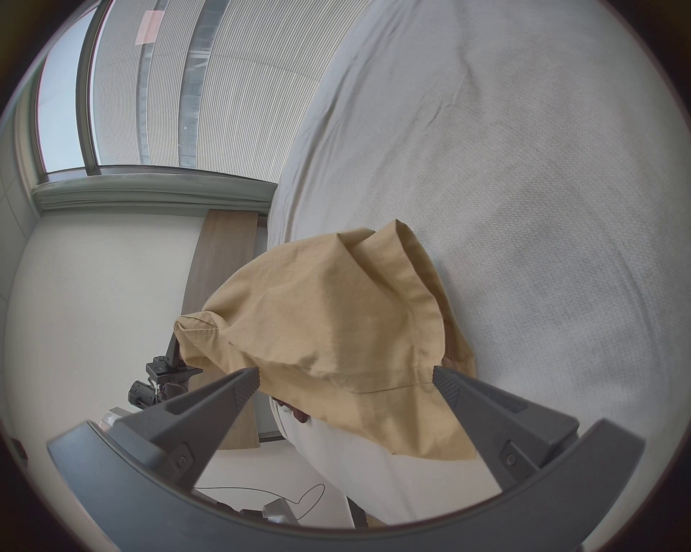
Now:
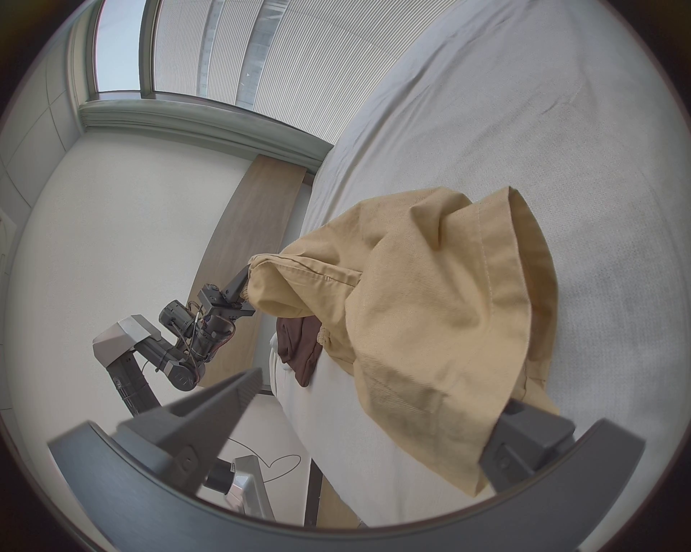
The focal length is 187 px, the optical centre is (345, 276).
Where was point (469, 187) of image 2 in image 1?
[379, 215]
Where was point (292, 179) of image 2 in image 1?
[247, 226]
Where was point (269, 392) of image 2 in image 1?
[280, 437]
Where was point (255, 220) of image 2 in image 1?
[220, 275]
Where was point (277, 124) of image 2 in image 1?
[220, 176]
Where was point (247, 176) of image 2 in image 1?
[203, 234]
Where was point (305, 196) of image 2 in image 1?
[263, 239]
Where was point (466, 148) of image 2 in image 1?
[372, 178]
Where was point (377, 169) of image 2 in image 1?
[312, 208]
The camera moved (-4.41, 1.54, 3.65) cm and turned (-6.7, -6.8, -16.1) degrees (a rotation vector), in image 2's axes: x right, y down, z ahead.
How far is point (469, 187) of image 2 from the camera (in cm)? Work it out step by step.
Same point in image 1: (379, 215)
Lens distortion: too large to triangulate
Estimated depth ≈ 16.5 cm
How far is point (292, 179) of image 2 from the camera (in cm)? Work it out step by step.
Same point in image 1: (247, 226)
Lens distortion: too large to triangulate
Estimated depth ≈ 120.1 cm
